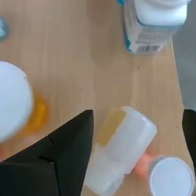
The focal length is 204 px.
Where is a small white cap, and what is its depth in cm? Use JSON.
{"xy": [170, 176], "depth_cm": 11.6}
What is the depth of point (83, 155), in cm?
8.5
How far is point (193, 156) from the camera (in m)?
0.095
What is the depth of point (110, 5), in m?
0.208
